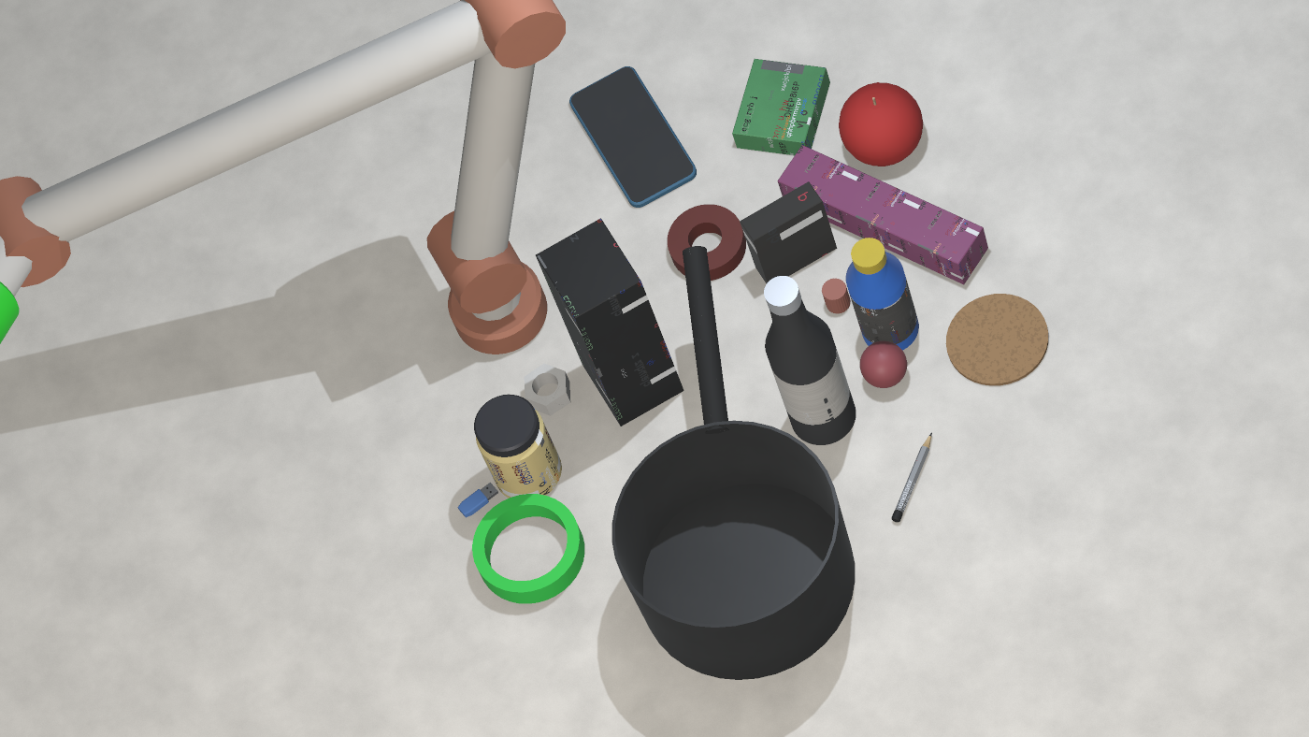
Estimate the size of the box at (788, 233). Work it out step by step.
Physical size ≈ 7.8 cm
Endpoints: (752, 255), (825, 213)
Size in pixels = √((825 - 752)² + (255 - 213)²) = 84 px
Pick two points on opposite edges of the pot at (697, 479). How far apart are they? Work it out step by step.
Physical size ≈ 17.2 cm
Endpoints: (612, 524), (786, 433)
Size in pixels = √((786 - 612)² + (524 - 433)²) = 196 px
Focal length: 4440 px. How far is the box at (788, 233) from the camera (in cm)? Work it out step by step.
Depth = focal length × physical size / size in pixels = 4440 × 7.8 / 84 = 412.3 cm
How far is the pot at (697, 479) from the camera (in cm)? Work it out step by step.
Depth = focal length × physical size / size in pixels = 4440 × 17.2 / 196 = 389.6 cm
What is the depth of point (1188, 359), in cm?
396.9
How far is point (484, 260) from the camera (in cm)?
399.8
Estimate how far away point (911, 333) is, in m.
4.018
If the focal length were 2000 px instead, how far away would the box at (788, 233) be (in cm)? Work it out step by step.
Depth = focal length × physical size / size in pixels = 2000 × 7.8 / 84 = 185.7 cm
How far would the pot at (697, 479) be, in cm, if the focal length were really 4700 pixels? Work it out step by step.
Depth = focal length × physical size / size in pixels = 4700 × 17.2 / 196 = 412.4 cm
